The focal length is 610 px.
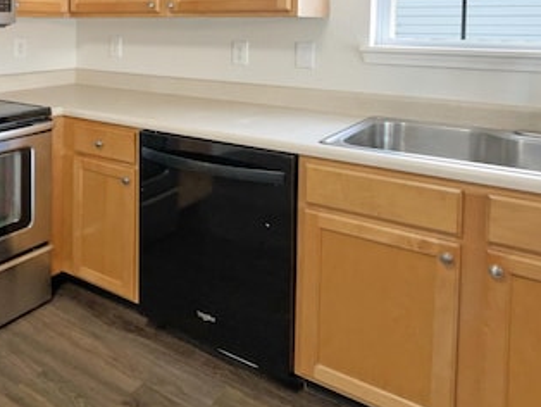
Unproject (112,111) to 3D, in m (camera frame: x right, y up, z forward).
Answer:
(-0.68, 0.40, 2.53)

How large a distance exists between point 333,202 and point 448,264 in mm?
377

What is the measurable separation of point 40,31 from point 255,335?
2082 millimetres

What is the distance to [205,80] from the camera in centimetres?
300

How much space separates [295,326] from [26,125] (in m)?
1.33

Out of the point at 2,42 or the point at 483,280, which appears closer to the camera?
the point at 483,280

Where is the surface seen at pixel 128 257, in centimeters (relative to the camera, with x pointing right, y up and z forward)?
(-60, -23, 255)

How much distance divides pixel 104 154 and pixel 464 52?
4.83ft

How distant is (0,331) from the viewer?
2.44 metres

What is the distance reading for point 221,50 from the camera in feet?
9.63

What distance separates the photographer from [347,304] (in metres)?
2.04

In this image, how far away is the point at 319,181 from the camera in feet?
6.54

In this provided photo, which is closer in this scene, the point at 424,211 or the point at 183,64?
the point at 424,211

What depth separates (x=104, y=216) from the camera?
2.59m

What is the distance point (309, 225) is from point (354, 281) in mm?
223

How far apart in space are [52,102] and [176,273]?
105cm

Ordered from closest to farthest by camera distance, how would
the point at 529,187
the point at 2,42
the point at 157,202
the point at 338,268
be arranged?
the point at 529,187, the point at 338,268, the point at 157,202, the point at 2,42

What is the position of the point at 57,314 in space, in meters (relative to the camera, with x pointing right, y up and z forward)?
(-0.93, -0.48, 2.62)

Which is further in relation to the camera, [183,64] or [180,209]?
[183,64]

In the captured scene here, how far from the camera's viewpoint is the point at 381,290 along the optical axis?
1.97m

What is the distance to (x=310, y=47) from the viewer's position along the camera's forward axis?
2.67 metres

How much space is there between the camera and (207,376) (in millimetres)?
2286

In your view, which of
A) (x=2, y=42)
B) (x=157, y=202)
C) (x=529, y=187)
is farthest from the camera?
(x=2, y=42)
